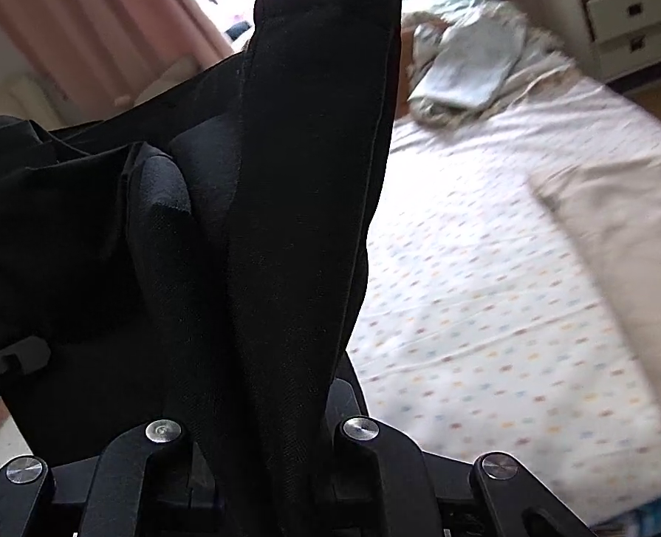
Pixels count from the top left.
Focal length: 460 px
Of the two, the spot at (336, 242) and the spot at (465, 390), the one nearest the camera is the spot at (336, 242).
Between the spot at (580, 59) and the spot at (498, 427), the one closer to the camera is the spot at (498, 427).
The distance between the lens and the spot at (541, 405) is 36.5 cm.
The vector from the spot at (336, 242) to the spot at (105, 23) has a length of 199.4 cm.
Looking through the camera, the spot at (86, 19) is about 150.8 cm away.
